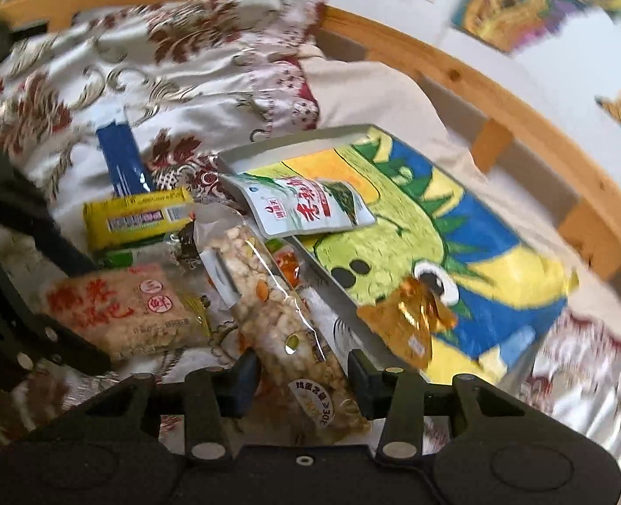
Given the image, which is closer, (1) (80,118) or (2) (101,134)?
(2) (101,134)

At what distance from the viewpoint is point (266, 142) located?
373 millimetres

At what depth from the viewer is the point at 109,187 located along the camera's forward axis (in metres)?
0.287

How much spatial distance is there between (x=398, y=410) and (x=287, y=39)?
0.628m

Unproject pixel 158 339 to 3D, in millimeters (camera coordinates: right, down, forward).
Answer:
(-93, 52, 178)

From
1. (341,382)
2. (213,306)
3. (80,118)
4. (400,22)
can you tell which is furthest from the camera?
(400,22)

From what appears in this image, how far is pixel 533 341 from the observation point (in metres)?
0.244

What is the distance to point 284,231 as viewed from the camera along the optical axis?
258 mm

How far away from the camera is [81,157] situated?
0.266 metres

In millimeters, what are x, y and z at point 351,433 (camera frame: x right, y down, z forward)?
(17, 75, 120)

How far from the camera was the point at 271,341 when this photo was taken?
136mm

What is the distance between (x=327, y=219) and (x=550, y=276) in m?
0.268

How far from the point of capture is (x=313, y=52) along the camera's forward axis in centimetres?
51.3

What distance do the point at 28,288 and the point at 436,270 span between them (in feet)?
1.226

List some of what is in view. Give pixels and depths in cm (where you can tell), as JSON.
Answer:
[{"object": "tray", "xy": [345, 303], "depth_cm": 23.7}, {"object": "clear-wrapped puffed-grain bar", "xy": [288, 327]}]

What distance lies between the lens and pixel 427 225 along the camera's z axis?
14.40 inches

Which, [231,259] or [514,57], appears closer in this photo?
[231,259]

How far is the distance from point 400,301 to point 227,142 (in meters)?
0.288
